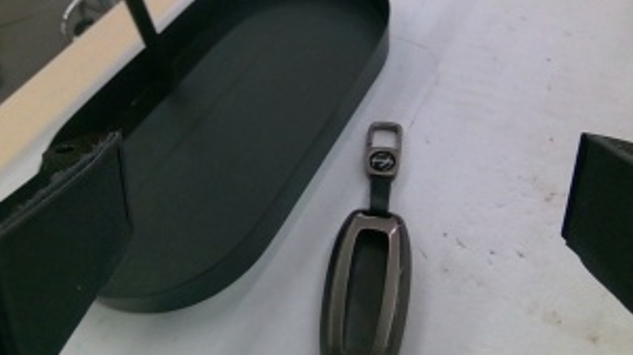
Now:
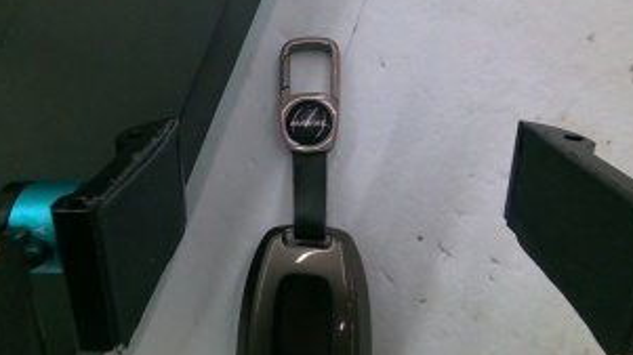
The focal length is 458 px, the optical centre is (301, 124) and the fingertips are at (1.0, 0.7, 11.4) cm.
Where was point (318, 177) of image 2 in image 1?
[386, 188]
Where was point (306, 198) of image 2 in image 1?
[378, 197]
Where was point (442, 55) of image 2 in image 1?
[463, 140]
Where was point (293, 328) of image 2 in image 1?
[364, 259]
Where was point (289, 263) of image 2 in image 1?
[365, 223]
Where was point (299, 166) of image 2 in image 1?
[375, 182]
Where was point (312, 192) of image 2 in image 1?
[381, 195]
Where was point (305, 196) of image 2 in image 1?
[377, 196]
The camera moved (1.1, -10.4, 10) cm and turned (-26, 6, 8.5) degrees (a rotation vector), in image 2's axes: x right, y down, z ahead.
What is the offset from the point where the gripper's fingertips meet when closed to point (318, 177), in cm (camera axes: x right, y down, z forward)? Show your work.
Match in image 1: (386, 188)
Lens distortion: small
Corrected for the turn = (386, 188) rotated by (26, -6, -8.5) degrees = (332, -34)
Disparity in y = -34 − 177 = -211 px
Pixels from centre = -34 − 124 = -158 px
Depth = (focal length × move down − pixels from centre × move ahead) / disparity = (458 × (-10.4) − (-158) × 10) / (-211) = (-4763.2 − (-1580)) / (-211) = -3183.2 / (-211) = 15.1 cm
Right of the camera = (x − centre x) × depth / focal length = (318 − 301) × 15.1 / 458 = 0.6 cm
Down from the camera = (y − centre y) × depth / focal length = (177 − 124) × 15.1 / 458 = 1.7 cm
Offset = (right, down, depth) − fingertips = (0.6, 1.7, 15.1) − (1.0, 0.7, 11.4) = (-0.4, 1.0, 3.7) cm
Is that point where the fingertips would close? no
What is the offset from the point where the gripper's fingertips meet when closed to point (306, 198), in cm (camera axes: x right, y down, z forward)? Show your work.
Match in image 1: (378, 197)
Lens distortion: small
Corrected for the turn = (378, 197) rotated by (26, -6, -8.5) degrees = (325, -24)
Disparity in y = -24 − 198 = -222 px
Pixels from centre = -24 − 124 = -148 px
Depth = (focal length × move down − pixels from centre × move ahead) / disparity = (458 × (-10.4) − (-148) × 10) / (-222) = (-4763.2 − (-1480)) / (-222) = -3283.2 / (-222) = 14.8 cm
Right of the camera = (x − centre x) × depth / focal length = (306 − 301) × 14.8 / 458 = 0.2 cm
Down from the camera = (y − centre y) × depth / focal length = (198 − 124) × 14.8 / 458 = 2.4 cm
Offset = (right, down, depth) − fingertips = (0.2, 2.4, 14.8) − (1.0, 0.7, 11.4) = (-0.8, 1.7, 3.4) cm
Is that point where the fingertips would close? no
